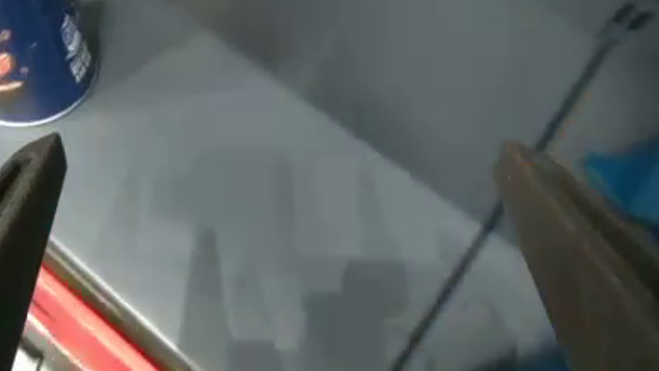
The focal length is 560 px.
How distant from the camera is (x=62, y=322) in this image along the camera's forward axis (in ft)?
0.796

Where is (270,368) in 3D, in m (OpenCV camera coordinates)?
(-0.026, 0.077, 0.237)

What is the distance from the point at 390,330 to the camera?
25.6 cm

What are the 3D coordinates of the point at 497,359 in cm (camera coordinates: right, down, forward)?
(7.3, 7.7, 26.1)

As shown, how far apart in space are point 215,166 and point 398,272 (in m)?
0.101

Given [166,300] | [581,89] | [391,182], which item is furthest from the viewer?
[581,89]

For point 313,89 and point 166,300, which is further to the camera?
point 313,89

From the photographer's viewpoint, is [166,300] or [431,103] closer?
[166,300]

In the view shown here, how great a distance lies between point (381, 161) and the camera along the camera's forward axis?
29.6 cm

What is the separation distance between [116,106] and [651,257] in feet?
0.807

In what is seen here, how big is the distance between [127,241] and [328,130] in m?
0.119

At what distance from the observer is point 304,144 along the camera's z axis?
11.45 inches

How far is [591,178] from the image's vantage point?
313 mm

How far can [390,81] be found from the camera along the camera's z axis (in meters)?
0.323

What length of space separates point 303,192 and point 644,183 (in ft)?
0.567

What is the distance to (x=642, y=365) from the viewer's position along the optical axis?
8.5 cm

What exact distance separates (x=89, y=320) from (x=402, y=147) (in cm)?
17.7

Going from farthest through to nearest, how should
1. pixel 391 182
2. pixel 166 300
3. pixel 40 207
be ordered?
pixel 391 182 → pixel 166 300 → pixel 40 207

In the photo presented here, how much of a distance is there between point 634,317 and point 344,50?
0.262 metres

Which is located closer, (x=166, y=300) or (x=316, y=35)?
(x=166, y=300)

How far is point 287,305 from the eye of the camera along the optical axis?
0.821 ft

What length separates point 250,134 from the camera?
286mm

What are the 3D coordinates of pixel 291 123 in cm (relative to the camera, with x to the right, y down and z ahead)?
(-2.1, -3.3, 29.5)
